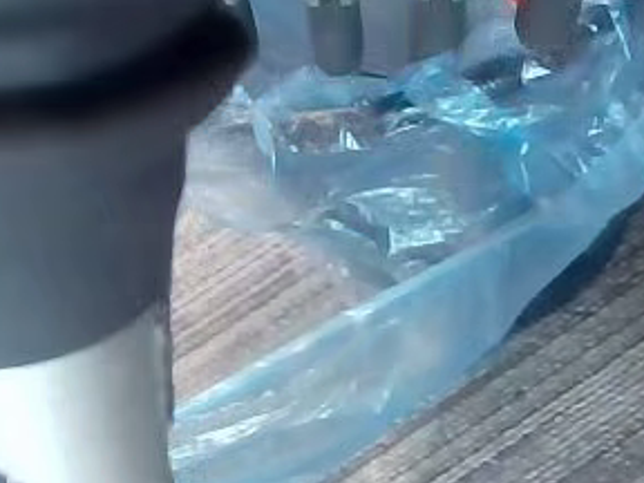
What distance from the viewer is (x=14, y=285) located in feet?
0.205

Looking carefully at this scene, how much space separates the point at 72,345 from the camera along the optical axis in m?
0.070

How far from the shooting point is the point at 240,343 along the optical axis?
1.475ft

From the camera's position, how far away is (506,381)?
38.4 cm

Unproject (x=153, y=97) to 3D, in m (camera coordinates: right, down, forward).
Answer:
(-0.013, -0.012, 0.055)

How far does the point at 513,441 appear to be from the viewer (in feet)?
1.215

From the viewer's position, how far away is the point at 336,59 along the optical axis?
223mm

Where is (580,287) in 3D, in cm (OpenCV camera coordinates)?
(15.0, 2.6, 38.6)

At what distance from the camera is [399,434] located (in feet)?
1.290

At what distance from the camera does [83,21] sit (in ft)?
0.157

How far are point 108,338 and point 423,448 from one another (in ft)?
1.119

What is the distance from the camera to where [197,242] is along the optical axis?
0.492 meters

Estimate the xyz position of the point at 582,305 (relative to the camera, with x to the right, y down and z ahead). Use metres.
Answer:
(0.150, 0.036, 0.382)
